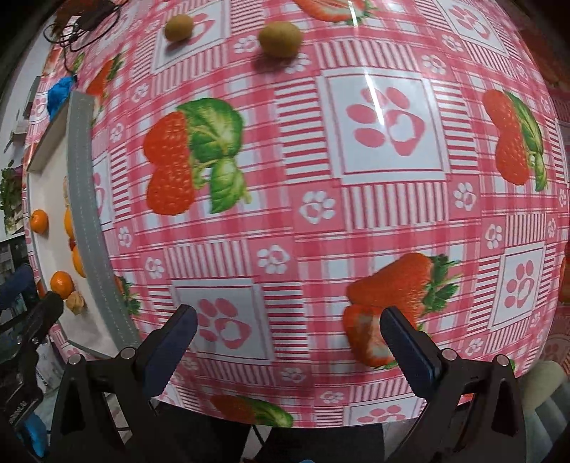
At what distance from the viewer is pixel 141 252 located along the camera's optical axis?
17.9cm

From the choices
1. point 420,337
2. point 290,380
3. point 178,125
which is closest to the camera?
point 420,337

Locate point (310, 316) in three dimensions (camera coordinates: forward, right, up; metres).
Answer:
(0.166, 0.020, -0.058)

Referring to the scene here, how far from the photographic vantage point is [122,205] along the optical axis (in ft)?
0.563

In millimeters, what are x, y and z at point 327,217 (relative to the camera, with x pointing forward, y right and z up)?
(146, 28, 17)

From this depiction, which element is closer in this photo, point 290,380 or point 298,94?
point 298,94

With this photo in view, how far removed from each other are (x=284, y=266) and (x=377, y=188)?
8.6 cm

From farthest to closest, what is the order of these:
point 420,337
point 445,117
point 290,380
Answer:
point 290,380
point 445,117
point 420,337

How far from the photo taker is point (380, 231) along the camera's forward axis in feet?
0.463

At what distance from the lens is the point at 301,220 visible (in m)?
0.149

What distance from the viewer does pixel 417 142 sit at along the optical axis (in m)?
0.119

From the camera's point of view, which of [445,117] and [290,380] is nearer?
[445,117]

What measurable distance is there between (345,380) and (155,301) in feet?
0.675

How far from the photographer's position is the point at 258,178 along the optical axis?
0.147 metres

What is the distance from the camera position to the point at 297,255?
0.156 meters

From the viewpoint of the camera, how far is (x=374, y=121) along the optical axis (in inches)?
4.79

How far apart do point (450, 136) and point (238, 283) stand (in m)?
0.201

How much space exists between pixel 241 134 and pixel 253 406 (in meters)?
0.288

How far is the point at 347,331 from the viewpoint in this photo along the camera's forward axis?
6.47 inches

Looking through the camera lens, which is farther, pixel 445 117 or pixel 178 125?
pixel 178 125

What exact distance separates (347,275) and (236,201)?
96 millimetres

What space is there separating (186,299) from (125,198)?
0.380 feet

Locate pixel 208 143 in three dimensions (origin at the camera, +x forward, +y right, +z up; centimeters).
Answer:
(14.6, -5.7, 7.4)
